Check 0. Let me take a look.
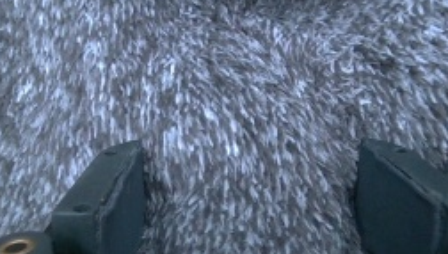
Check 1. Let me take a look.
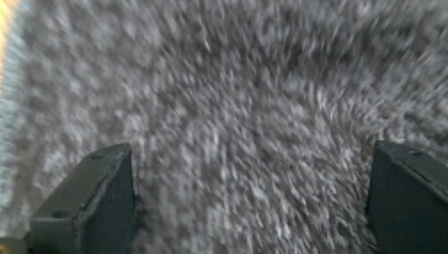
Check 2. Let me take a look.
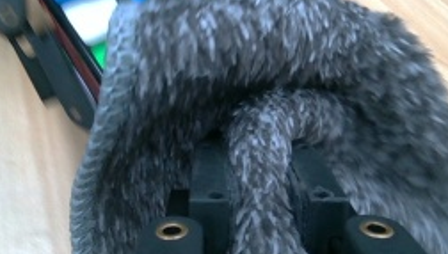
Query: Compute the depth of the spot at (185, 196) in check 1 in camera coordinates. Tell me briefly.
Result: Estimated at 9.6 centimeters.
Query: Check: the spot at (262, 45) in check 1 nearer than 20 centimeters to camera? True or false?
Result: true
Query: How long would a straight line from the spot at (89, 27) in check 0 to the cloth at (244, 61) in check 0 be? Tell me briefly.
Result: Somewhere around 4.7 centimeters.
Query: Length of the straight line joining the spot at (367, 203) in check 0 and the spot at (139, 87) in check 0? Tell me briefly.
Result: Straight line: 6.5 centimeters.
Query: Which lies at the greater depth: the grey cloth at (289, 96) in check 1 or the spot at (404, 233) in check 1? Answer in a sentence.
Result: The more distant is the grey cloth at (289, 96) in check 1.
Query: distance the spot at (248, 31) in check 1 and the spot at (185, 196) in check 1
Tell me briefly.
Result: About 6.4 centimeters, straight-line.
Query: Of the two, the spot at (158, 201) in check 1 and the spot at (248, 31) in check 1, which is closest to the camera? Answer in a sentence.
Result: The spot at (158, 201) in check 1 is closest.
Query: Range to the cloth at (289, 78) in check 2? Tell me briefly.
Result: Roughly 9.4 centimeters from the viewpoint.
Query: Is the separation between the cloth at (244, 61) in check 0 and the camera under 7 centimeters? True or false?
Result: false
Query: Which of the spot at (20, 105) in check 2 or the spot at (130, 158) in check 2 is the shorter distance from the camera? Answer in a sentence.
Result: The closer one is the spot at (130, 158) in check 2.
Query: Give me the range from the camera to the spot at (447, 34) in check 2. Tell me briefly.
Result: Maybe 29.8 centimeters.
